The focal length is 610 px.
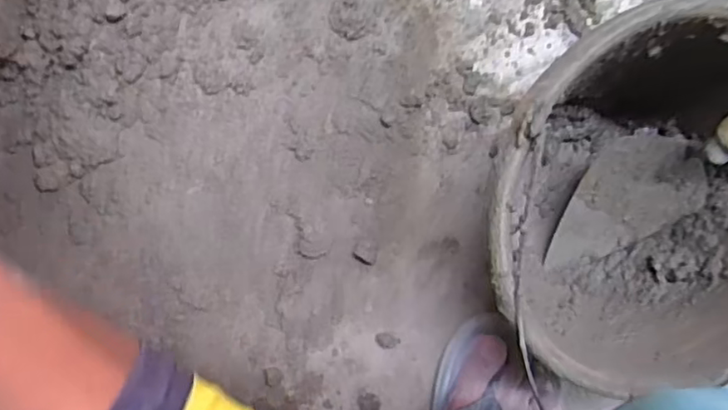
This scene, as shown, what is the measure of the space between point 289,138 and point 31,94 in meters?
0.22

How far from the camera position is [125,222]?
1.736ft

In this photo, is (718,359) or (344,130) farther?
(344,130)

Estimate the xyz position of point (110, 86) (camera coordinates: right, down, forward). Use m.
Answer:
(-0.215, -0.100, 0.513)

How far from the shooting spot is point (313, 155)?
1.739 ft

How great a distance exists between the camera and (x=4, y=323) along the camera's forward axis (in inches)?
8.54

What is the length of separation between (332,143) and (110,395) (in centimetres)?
32.9

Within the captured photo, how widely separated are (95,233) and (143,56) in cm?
15.8

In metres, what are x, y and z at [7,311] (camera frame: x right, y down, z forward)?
(-0.132, 0.039, 0.218)

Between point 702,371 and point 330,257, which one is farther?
point 330,257

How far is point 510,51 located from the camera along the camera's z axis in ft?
1.73

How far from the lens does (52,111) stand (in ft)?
1.68

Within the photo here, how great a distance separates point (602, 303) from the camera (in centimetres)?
48.3

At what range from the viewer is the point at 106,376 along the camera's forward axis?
236 mm

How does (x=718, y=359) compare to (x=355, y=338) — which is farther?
(x=355, y=338)

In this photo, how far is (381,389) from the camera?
0.55 metres

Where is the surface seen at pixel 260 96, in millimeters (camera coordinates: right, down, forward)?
(-90, -92, 529)

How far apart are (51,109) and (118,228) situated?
4.46 inches

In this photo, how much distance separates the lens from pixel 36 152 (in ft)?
1.68

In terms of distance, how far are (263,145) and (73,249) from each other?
0.630 ft

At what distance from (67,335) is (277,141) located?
0.32 metres
